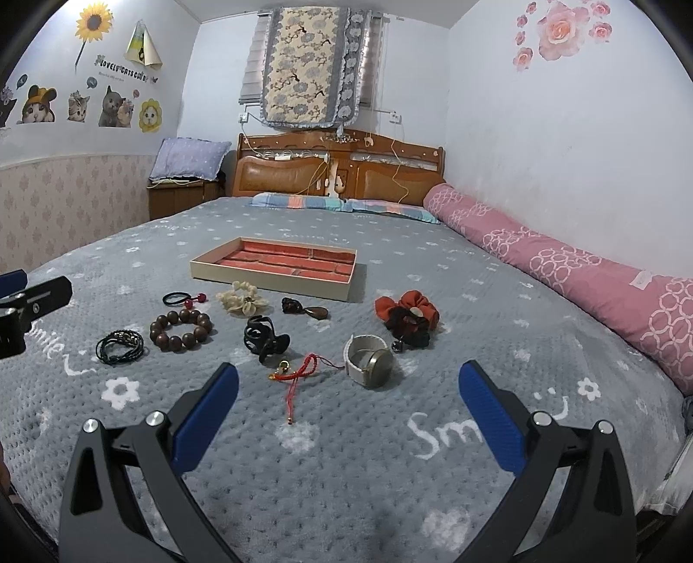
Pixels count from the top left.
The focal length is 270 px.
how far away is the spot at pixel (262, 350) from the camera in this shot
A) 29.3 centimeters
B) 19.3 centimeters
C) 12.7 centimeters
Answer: A) 29.3 centimeters
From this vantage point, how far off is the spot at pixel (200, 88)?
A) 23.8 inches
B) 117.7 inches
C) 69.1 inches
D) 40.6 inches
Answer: C) 69.1 inches
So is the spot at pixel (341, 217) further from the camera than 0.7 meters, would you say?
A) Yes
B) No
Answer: A) Yes
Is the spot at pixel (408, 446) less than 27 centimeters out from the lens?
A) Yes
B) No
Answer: A) Yes
